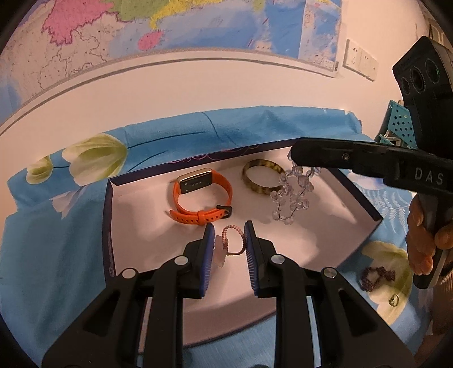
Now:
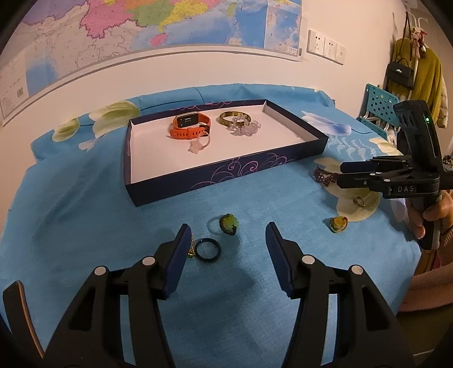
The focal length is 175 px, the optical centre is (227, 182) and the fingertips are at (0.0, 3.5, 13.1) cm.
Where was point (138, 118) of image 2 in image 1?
[122, 175]
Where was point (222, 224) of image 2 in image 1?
out of view
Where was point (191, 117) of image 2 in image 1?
[201, 178]
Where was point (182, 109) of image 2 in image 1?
[187, 161]
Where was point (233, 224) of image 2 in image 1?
out of view
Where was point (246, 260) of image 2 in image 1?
out of view
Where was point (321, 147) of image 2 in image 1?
[373, 229]
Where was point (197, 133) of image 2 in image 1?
[213, 219]
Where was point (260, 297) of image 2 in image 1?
out of view
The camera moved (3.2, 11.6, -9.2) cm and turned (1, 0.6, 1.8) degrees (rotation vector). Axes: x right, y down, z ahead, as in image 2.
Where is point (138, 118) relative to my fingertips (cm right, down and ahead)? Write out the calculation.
In image 1: (122, 175)
Lens distortion: too large to triangulate
Depth by eye ≈ 27.0 cm
Right of the camera ≈ -16.2 cm
Down from the camera ≈ -11.5 cm
From the fingertips = (right, down, depth) - fingertips = (-16.2, -11.5, 27.0) - (0.0, 3.5, 13.1) = (-16.2, -15.0, 13.9) cm
If I closed now, would that point be between the fingertips? no
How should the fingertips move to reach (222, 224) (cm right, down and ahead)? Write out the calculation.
In image 1: out of view, so can't triangulate
Depth by eye ≈ 15.6 cm
Right of the camera ≈ -0.5 cm
Down from the camera ≈ 3.9 cm
From the fingertips = (right, down, depth) - fingertips = (-0.5, 3.9, 15.6) - (0.0, 3.5, 13.1) = (-0.5, 0.4, 2.5) cm
If I closed now, would that point be between the fingertips? no
